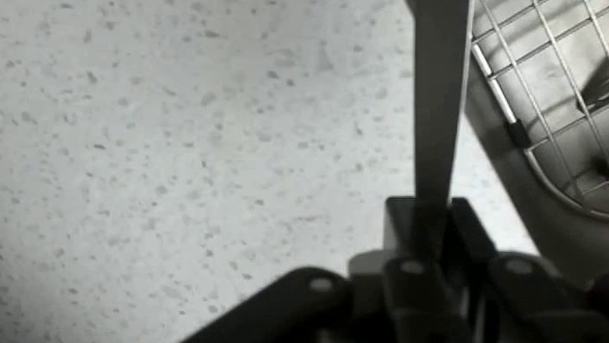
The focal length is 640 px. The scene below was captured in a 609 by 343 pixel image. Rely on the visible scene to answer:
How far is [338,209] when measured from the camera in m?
0.216

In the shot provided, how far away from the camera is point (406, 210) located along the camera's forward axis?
6.16 inches

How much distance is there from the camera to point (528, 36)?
0.412m

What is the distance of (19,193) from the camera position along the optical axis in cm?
21.8

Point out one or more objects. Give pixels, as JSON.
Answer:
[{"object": "silver spoon", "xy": [444, 30]}]

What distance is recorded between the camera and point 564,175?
17.74 inches

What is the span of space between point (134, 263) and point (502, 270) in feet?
0.469

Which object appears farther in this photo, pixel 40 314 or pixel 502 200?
pixel 40 314

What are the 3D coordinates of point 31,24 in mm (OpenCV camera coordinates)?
(-82, -44, 193)

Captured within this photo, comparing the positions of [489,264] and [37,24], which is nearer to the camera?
[489,264]

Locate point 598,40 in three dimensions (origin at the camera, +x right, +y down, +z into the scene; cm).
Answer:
(19.0, -8.5, 41.3)

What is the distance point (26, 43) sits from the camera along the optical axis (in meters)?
0.196

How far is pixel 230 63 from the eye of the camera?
0.644 feet

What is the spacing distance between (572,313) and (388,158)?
10.8 cm

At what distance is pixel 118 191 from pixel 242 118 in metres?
0.051

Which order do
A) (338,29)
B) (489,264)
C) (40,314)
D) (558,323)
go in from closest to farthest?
(558,323)
(489,264)
(338,29)
(40,314)

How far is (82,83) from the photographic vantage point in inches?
7.91

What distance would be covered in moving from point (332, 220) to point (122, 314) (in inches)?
3.46
